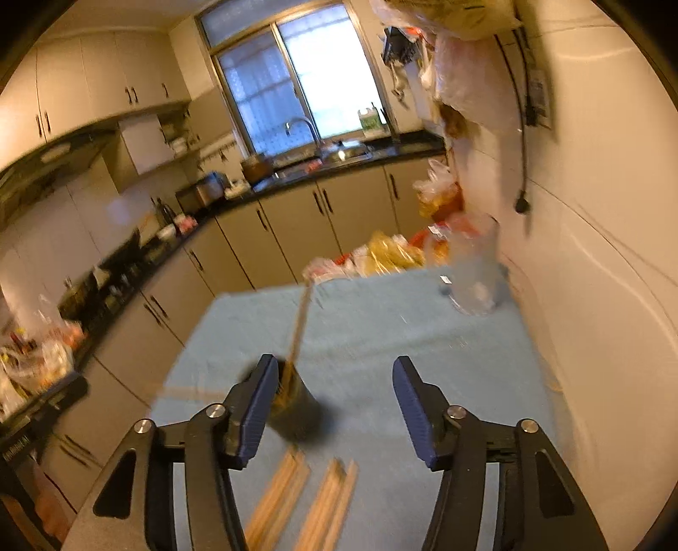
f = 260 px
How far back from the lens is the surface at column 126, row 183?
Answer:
46.4 inches
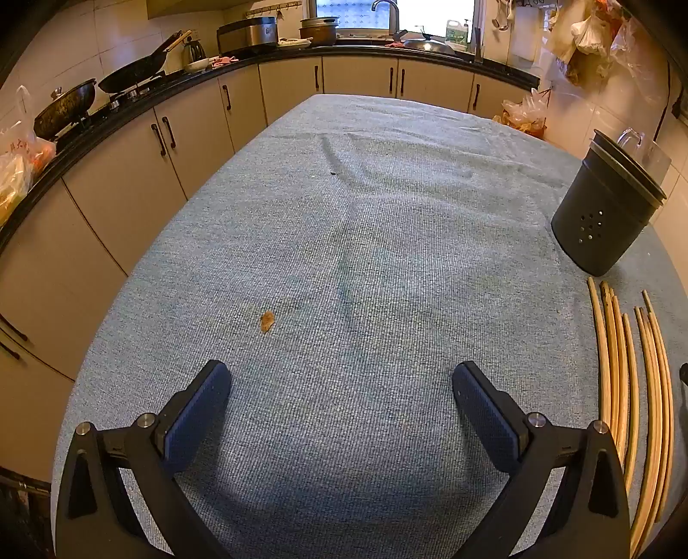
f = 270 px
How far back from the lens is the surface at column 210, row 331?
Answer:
4.8 inches
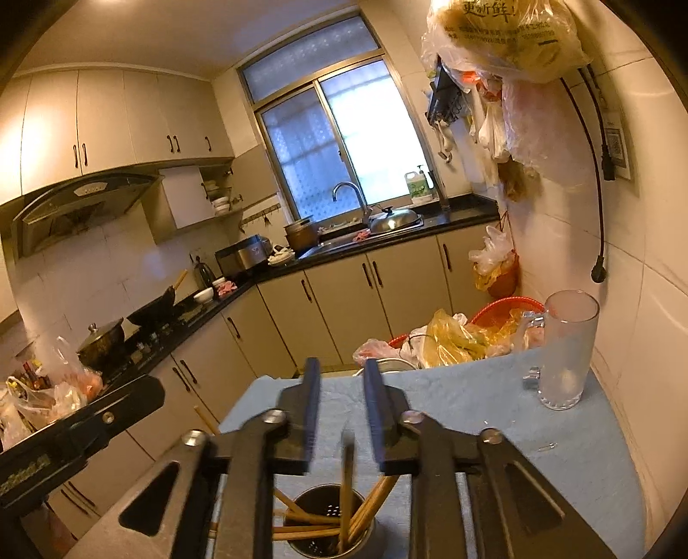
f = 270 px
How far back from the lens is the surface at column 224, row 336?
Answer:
50.1 inches
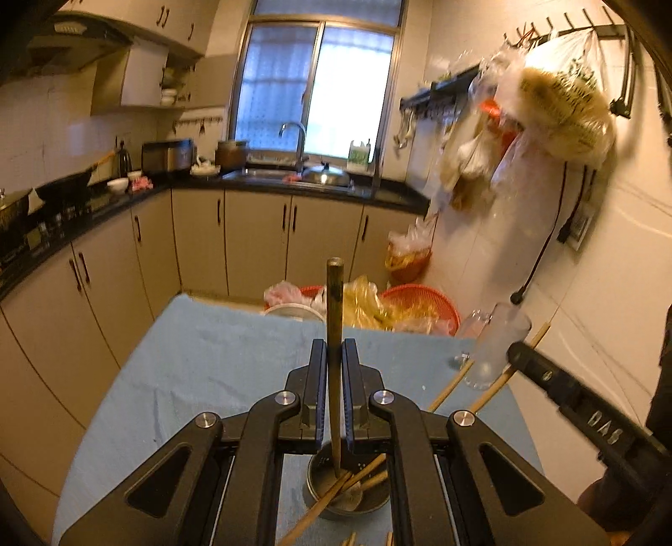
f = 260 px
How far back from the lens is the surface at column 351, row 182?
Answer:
56.5 inches
